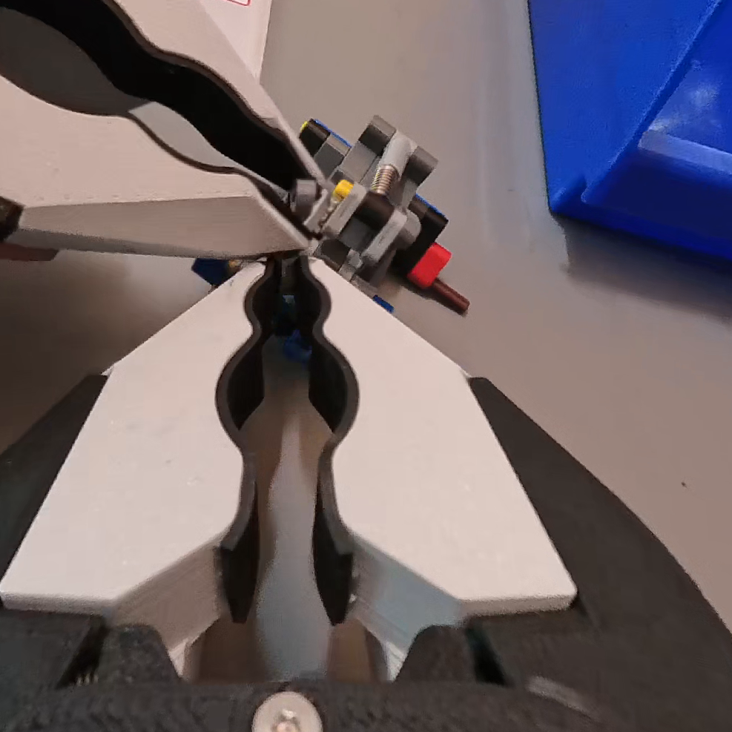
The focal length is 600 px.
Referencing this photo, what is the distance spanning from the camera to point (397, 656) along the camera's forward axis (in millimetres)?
80

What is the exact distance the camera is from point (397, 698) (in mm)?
55

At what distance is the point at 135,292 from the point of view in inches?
6.83

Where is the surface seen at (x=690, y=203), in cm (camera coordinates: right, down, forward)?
(10.6, -5.6, 21.4)

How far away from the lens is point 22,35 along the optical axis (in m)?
0.105

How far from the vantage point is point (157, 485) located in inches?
2.94

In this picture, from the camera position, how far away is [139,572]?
0.213 feet

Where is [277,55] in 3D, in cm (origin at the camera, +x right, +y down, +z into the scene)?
(-3.9, -13.0, 23.6)

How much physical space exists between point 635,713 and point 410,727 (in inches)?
0.87

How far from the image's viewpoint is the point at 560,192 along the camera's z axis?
240mm

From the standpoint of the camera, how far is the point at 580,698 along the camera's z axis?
0.203ft

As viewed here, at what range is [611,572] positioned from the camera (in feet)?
0.240

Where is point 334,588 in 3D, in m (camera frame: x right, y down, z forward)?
(-0.005, 0.028, 0.081)
